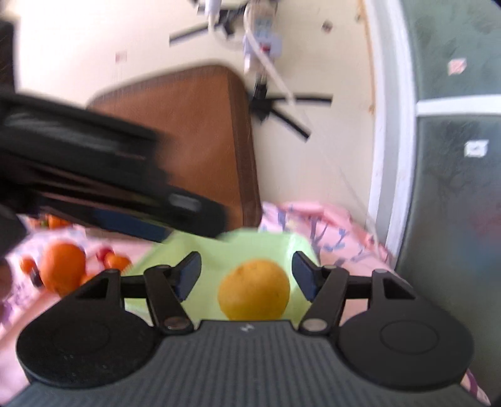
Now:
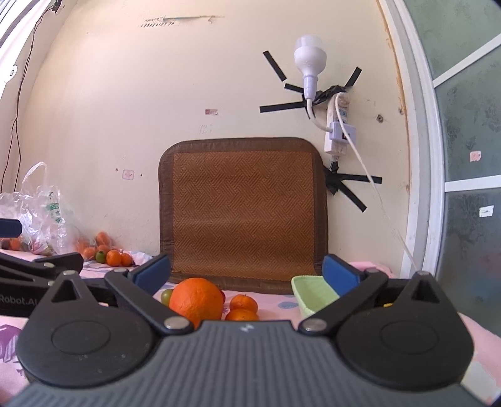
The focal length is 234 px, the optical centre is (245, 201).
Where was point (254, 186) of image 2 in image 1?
[164, 125]
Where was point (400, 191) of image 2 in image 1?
[361, 113]
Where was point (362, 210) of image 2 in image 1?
[305, 137]
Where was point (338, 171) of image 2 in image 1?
[267, 96]
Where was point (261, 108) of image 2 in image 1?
[171, 36]
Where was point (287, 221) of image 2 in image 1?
[203, 159]
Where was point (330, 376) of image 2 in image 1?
on the gripper
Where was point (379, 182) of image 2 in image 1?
[329, 103]
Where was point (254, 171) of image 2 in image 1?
[162, 109]
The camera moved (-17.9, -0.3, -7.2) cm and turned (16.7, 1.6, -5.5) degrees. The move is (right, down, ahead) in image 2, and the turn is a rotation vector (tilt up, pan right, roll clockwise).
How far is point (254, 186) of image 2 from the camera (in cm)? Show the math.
Match in image 1: (164, 125)
Lens distortion: too large to triangulate
Depth ≈ 51.0 cm
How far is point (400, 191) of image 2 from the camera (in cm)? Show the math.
Match in image 1: (361, 113)
Lens distortion: too large to triangulate
Depth ≈ 52.7 cm
